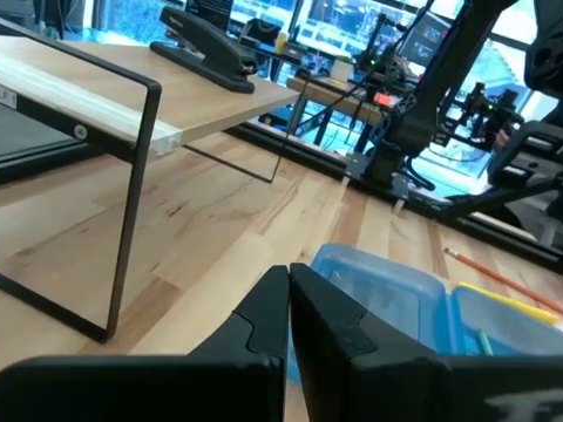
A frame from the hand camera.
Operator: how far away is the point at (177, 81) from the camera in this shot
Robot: 35.8 centimeters
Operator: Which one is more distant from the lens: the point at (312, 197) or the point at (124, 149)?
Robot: the point at (312, 197)
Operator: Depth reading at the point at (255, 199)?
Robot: 53.4 centimeters
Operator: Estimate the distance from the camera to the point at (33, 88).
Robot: 21.0 centimeters
